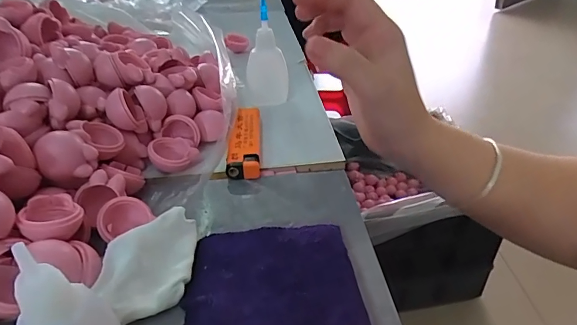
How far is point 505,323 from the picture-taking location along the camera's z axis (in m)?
1.033

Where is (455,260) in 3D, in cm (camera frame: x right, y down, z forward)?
(41.7, 24.3, 103.6)

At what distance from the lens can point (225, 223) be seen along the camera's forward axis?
0.837ft

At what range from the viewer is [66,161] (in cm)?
23.5

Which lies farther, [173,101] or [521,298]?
[521,298]

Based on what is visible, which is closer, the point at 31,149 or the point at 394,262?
the point at 31,149

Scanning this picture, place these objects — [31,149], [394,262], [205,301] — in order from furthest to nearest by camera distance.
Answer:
1. [394,262]
2. [31,149]
3. [205,301]

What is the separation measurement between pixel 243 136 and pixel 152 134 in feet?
0.213

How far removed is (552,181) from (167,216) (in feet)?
0.965

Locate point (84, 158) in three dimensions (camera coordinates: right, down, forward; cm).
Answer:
(-11.9, -0.3, 24.3)

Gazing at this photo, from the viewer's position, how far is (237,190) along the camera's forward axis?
0.921 feet

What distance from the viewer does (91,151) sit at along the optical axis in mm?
246

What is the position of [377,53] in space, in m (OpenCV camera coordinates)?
(0.059, -0.072, 0.273)

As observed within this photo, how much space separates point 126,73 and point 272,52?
11.9cm

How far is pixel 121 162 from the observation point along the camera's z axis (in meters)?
0.282

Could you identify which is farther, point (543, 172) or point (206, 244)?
point (543, 172)

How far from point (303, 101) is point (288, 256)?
18.7 cm

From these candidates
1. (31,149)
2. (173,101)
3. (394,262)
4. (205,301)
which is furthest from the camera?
(394,262)

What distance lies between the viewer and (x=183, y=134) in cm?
31.6

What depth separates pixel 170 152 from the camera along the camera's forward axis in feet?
0.979

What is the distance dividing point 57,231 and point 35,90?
10.3 centimetres

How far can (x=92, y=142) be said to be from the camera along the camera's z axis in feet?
0.834

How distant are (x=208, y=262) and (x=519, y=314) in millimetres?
1061
